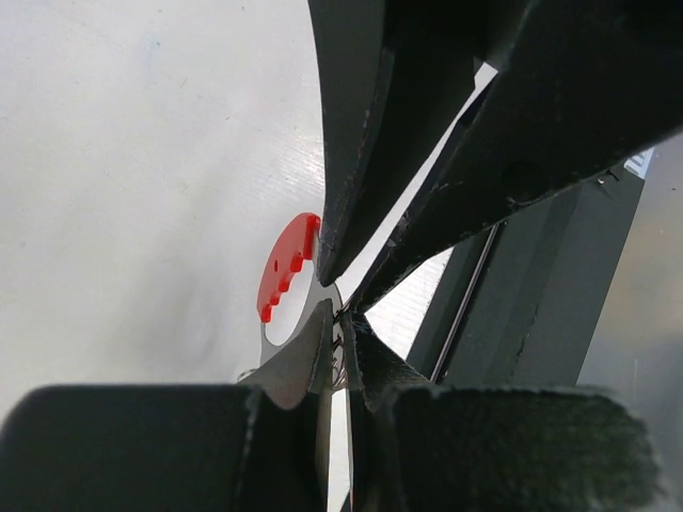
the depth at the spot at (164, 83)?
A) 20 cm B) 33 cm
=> B) 33 cm
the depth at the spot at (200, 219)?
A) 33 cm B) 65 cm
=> A) 33 cm
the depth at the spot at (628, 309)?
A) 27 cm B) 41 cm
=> B) 41 cm
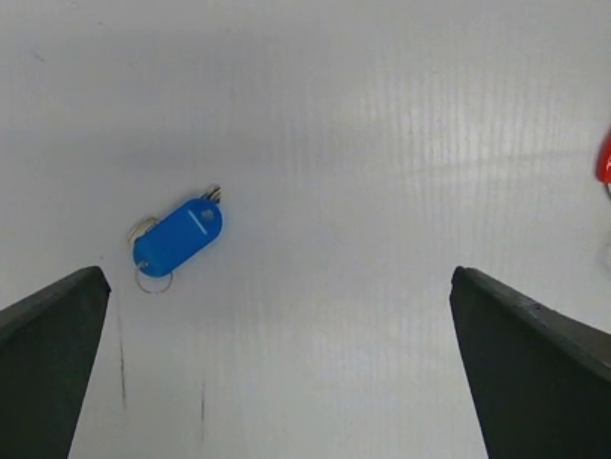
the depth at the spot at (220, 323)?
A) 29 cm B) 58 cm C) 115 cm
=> A) 29 cm
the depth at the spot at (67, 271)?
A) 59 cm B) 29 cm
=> B) 29 cm
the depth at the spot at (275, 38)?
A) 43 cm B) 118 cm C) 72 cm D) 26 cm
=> D) 26 cm
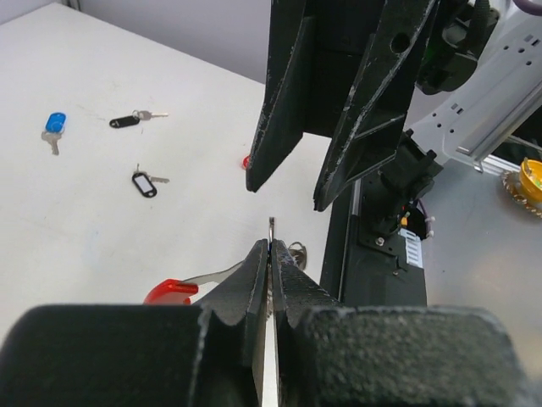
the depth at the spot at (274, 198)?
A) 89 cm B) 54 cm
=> B) 54 cm
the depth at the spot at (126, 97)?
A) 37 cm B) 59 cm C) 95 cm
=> B) 59 cm
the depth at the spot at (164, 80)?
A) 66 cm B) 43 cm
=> A) 66 cm
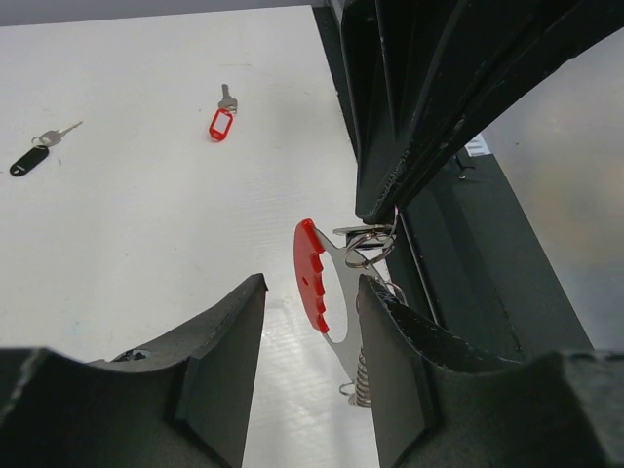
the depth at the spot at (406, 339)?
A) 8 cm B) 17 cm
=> A) 8 cm
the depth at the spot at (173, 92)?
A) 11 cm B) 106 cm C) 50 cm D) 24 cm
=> C) 50 cm
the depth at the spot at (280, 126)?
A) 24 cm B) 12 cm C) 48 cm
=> C) 48 cm
